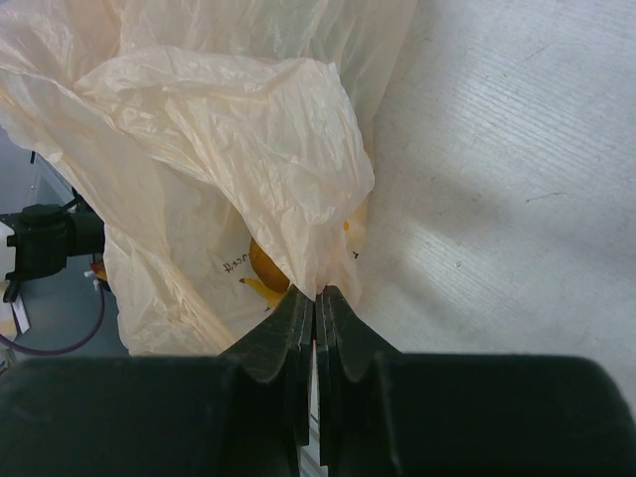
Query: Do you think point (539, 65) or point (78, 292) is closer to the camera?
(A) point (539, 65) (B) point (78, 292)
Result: A
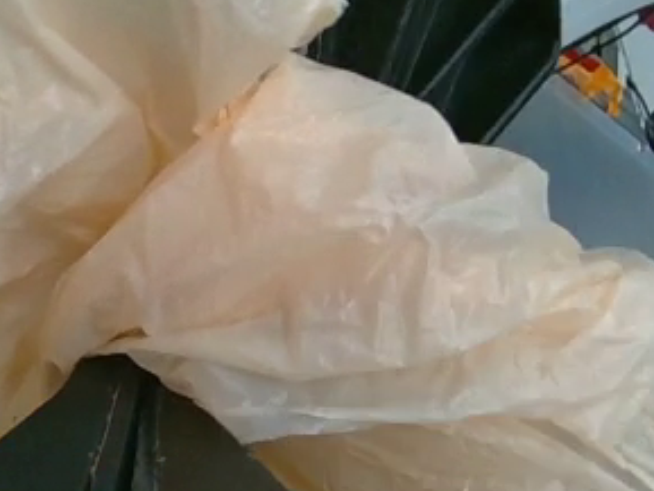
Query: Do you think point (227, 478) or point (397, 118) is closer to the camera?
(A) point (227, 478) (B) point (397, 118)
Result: A
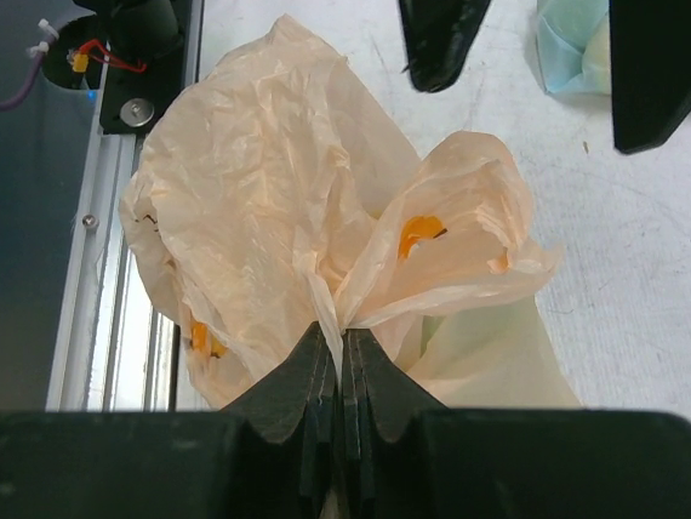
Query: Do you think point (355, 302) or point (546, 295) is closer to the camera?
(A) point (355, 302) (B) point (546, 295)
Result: A
